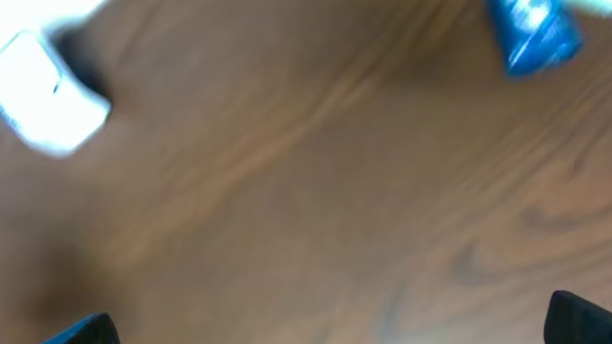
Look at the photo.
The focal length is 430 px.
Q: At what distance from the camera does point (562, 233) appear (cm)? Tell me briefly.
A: 35.0 centimeters from the camera.
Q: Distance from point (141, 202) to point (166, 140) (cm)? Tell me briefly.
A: roughly 8.0 centimeters
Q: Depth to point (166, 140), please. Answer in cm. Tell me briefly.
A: It's roughly 52.0 centimeters from the lens.
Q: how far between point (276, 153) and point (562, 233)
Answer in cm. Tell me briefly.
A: Around 28.3 centimeters, point to point.
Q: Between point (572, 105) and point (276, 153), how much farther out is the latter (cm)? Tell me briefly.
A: 9.6 centimeters, approximately.
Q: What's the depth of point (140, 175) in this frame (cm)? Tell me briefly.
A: It's 52.4 centimeters away.
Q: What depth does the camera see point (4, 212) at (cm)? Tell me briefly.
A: Roughly 59.7 centimeters from the viewpoint.
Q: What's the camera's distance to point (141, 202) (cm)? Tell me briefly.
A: It's about 51.6 centimeters away.
